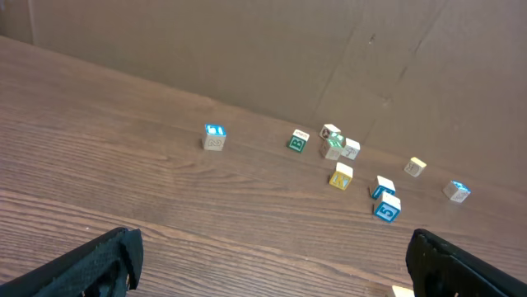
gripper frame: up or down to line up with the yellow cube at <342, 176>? down
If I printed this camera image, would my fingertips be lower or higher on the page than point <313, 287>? higher
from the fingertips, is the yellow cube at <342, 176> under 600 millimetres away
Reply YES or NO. YES
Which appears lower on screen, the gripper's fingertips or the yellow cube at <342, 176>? the gripper's fingertips
